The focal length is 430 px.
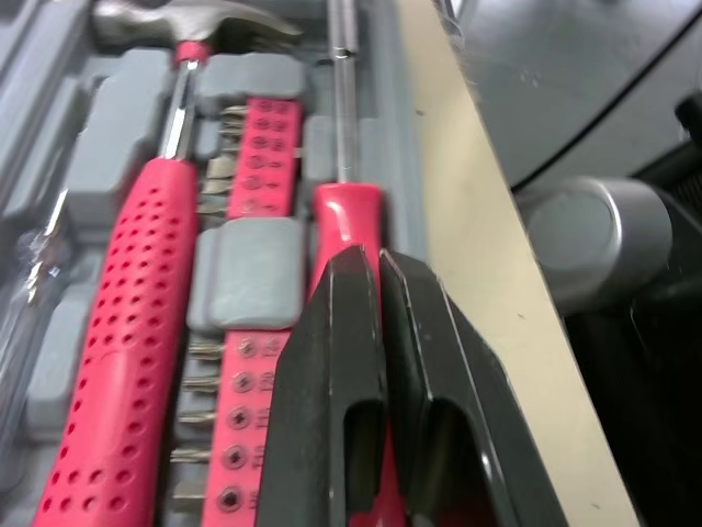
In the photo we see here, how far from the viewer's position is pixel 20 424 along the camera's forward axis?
0.089 m

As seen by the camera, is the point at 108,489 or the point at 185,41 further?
the point at 185,41

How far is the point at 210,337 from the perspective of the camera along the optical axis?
0.332ft

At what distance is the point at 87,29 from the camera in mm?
156

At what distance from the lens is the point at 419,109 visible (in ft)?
0.506

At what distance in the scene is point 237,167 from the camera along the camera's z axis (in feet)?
0.391

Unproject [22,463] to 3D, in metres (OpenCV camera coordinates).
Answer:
(-0.069, 0.042, 0.089)

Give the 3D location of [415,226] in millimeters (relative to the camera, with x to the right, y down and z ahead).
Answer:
(17, -10, 115)

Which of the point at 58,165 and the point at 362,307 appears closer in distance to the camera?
the point at 362,307

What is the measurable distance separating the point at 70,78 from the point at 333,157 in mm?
99

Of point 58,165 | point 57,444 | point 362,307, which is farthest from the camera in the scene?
point 58,165

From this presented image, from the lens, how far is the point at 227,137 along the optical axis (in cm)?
13.3

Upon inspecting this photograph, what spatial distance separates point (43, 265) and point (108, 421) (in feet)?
0.145

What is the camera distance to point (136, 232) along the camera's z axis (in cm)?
10.9

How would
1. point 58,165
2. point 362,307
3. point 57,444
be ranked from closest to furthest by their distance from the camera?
point 362,307 < point 57,444 < point 58,165

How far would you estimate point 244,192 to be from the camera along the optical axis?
4.56 inches

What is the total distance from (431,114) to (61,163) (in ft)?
0.393

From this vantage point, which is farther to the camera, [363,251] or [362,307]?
[363,251]

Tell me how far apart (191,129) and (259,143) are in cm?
2.5

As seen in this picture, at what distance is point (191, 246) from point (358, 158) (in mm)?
53

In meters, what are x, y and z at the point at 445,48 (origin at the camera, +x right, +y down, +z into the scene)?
(0.038, -0.087, 0.175)

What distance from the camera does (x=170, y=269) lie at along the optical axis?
0.106 m
